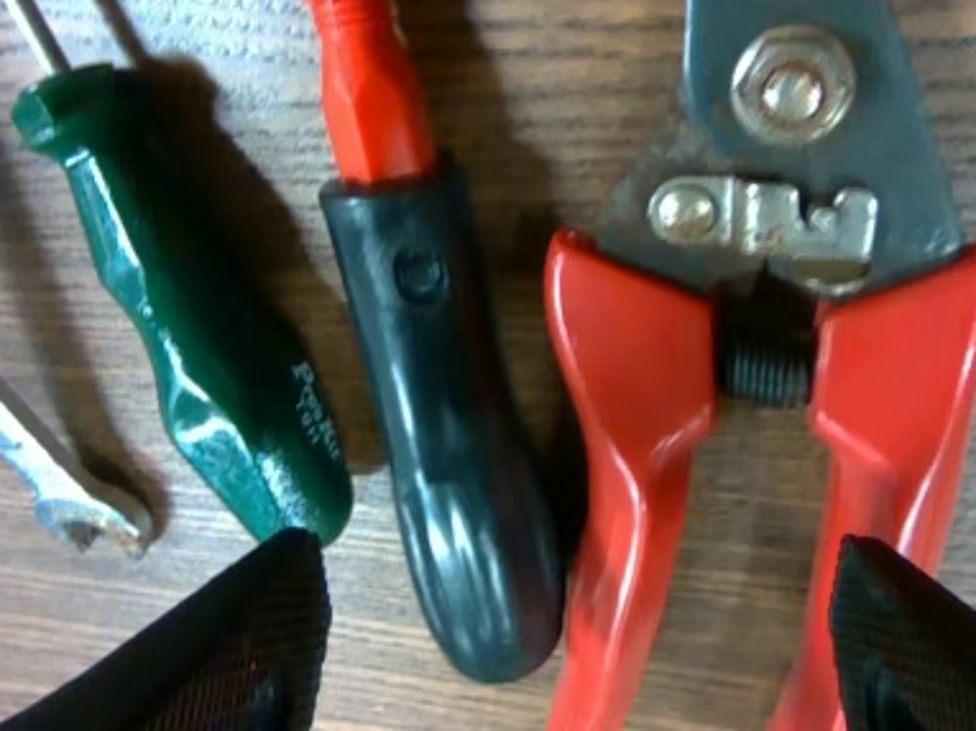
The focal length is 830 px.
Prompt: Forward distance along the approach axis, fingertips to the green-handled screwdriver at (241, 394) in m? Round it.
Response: 0.02

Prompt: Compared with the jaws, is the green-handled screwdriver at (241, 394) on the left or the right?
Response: left

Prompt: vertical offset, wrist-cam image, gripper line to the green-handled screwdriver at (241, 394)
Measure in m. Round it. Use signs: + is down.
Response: -0.01

